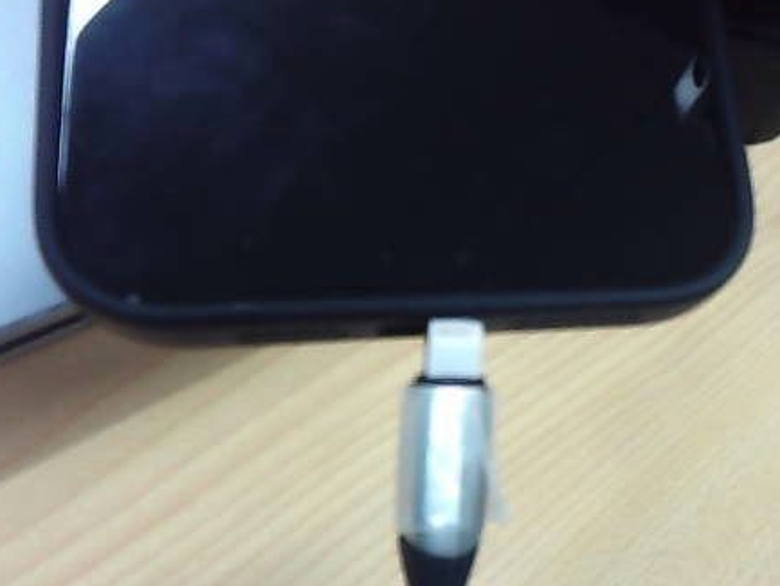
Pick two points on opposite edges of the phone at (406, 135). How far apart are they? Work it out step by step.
Actual span ≈ 7.6 cm
Edges: (36, 135), (739, 135)
Span in pixels = 739 - 36 = 703 px
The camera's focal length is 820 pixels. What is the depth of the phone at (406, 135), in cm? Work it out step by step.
Distance from the camera = focal length × actual span / span in pixels = 820 × 7.6 / 703 = 8.9 cm
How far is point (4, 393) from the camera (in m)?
0.151
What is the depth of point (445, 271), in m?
0.085
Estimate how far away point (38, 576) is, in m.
0.141
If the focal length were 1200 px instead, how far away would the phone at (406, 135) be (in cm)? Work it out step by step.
Distance from the camera = focal length × actual span / span in pixels = 1200 × 7.6 / 703 = 13.0 cm
